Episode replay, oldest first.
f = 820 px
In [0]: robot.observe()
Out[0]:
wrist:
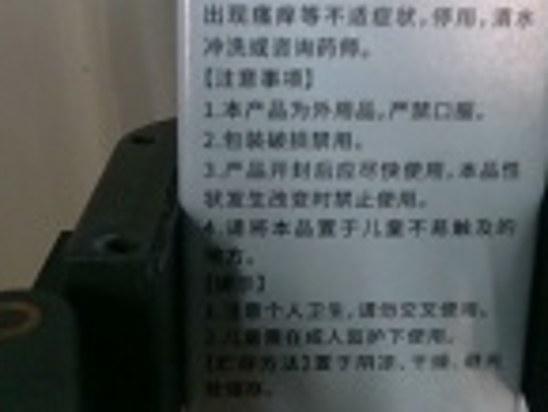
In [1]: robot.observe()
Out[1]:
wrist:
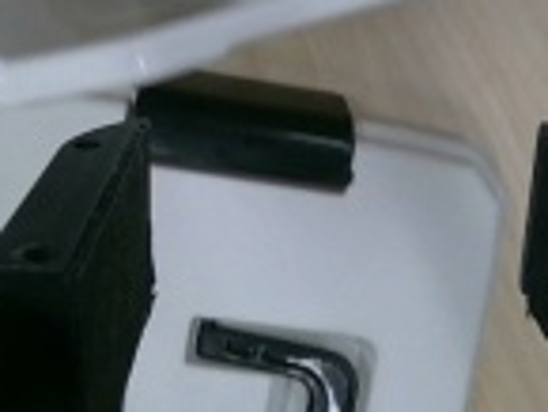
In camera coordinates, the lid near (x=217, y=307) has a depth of 0.254 meters.
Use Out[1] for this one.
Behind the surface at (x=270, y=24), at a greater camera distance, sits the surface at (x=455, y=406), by 0.144 meters.
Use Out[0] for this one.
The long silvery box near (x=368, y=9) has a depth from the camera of 0.076 meters.
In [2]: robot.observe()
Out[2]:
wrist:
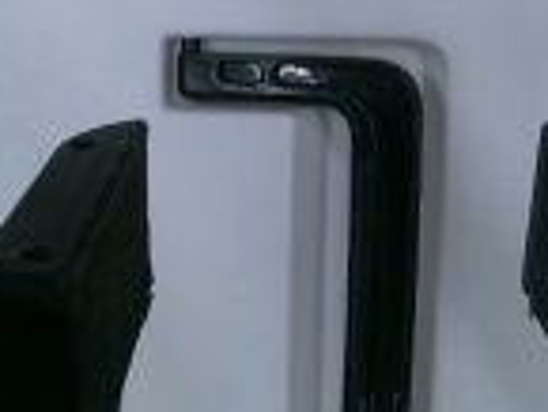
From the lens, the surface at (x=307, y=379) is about 0.187 meters away.
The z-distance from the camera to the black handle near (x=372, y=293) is 0.177 meters.
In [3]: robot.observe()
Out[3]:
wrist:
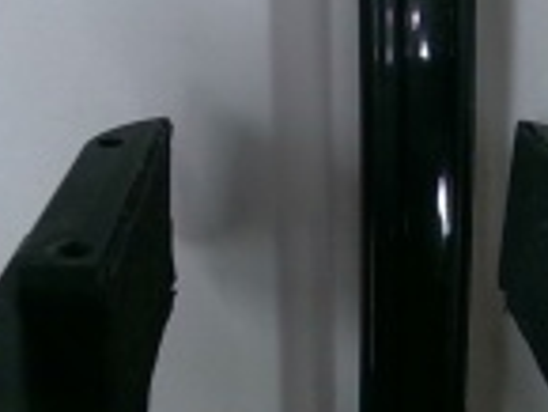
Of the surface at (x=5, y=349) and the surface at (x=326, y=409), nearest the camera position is the surface at (x=5, y=349).
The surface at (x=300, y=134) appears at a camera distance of 0.115 meters.
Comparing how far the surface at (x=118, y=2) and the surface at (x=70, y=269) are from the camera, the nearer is the surface at (x=70, y=269).
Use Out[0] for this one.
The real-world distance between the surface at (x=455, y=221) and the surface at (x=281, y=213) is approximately 0.018 meters.
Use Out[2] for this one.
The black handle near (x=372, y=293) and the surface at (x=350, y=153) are 0.030 meters apart.
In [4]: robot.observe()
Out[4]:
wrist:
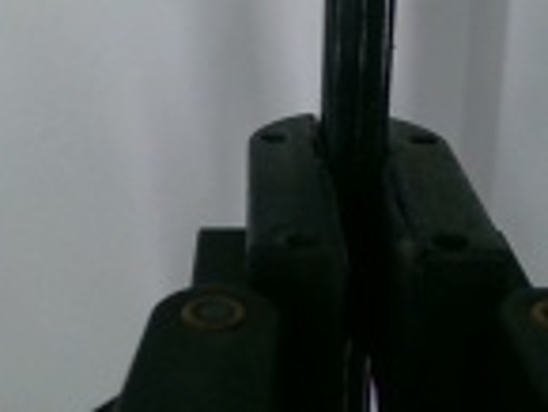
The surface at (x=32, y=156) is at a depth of 0.287 meters.
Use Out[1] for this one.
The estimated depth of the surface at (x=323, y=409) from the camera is 0.261 meters.
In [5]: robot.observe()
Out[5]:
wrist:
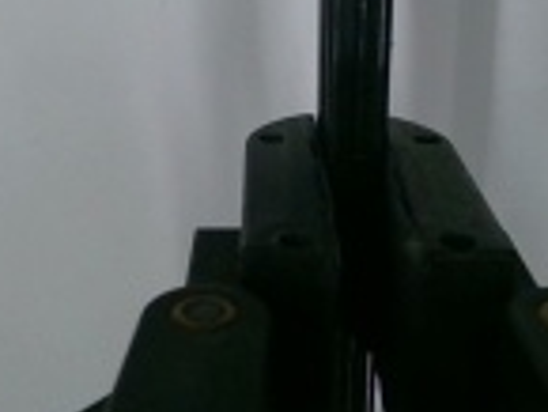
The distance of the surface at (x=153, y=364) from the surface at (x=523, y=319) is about 0.032 meters.
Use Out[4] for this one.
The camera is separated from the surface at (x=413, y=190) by 0.091 meters.
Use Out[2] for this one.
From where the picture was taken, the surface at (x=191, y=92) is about 0.169 meters away.
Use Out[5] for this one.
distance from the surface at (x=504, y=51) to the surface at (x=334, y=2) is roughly 0.199 meters
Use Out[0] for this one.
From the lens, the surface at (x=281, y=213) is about 0.082 meters away.
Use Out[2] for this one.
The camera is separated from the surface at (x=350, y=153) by 0.174 meters.
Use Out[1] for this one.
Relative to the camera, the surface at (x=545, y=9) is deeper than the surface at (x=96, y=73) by 0.144 meters.
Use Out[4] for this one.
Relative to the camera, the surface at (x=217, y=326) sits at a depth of 0.074 meters.
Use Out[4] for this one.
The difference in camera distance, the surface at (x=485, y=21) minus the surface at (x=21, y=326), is -0.047 meters.
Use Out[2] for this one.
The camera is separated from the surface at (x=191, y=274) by 0.180 meters.
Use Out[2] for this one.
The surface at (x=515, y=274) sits 0.182 meters from the camera.
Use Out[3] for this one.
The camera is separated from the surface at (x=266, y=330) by 0.122 meters.
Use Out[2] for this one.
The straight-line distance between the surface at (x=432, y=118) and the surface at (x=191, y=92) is 0.051 meters.
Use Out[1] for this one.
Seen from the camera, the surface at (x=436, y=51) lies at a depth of 0.272 meters.
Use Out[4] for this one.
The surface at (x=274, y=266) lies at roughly 0.080 meters from the camera.
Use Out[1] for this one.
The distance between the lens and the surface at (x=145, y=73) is 0.131 meters.
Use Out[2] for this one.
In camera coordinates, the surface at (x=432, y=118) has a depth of 0.172 meters.
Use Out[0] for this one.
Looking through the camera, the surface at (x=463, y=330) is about 0.087 meters away.
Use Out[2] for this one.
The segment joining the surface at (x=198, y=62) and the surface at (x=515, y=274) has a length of 0.083 meters.
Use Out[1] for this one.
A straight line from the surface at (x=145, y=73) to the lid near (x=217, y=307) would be 0.133 meters long.
